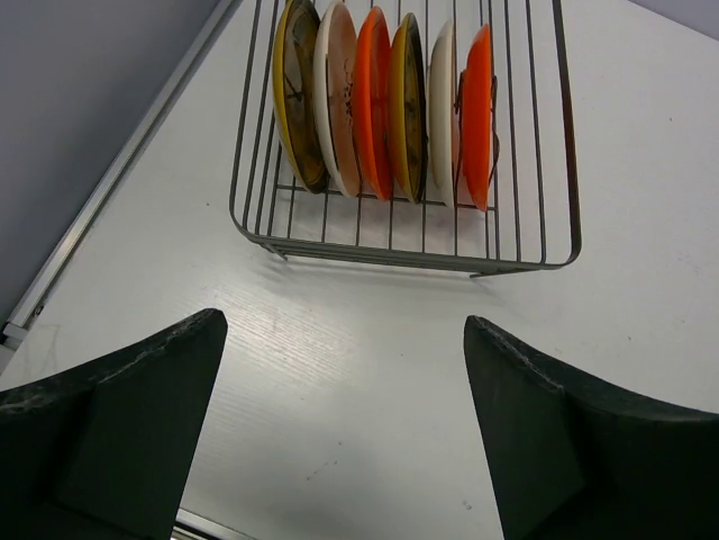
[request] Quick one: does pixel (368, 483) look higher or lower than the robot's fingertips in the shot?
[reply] lower
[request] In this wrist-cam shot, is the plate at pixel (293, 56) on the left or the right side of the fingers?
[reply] left
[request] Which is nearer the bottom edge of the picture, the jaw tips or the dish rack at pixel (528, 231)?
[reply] the jaw tips
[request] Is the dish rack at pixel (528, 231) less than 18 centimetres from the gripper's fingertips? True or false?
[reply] false
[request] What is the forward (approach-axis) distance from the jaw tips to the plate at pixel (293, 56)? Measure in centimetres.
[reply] 22.6 centimetres
